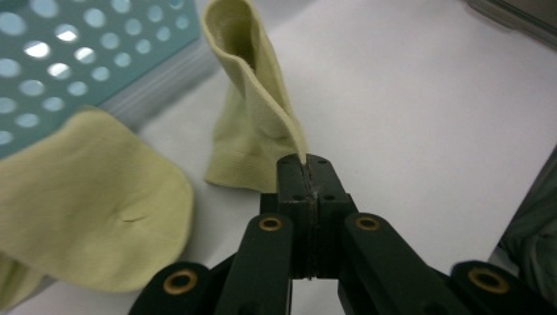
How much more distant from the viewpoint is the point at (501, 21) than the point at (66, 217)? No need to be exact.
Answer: approximately 3 in
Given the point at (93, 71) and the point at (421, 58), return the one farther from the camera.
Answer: the point at (421, 58)
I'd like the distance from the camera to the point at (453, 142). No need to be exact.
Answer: approximately 7 in
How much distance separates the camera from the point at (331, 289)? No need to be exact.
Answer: approximately 6 in
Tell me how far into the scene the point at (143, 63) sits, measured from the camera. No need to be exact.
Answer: approximately 7 in
